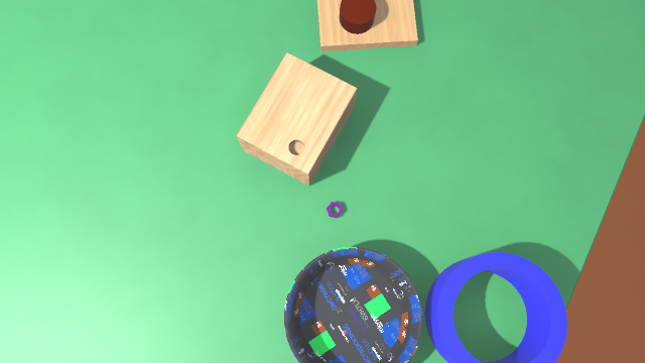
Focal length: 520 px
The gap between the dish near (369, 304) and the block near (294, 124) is 0.065 m.
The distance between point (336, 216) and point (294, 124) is 0.090 m.
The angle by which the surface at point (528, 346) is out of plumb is 0 degrees.
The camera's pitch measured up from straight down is 13 degrees.
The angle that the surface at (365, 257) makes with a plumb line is 20 degrees.
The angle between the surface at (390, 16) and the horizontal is 0 degrees.
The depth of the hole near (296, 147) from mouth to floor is 0.007 m.
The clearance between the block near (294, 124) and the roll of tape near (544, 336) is 0.139 m.
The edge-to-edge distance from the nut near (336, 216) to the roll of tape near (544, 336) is 0.101 m.
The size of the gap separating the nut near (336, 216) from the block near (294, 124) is 0.025 m.
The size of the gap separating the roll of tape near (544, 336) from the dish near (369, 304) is 0.009 m.
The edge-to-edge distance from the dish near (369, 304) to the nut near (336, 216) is 0.035 m.
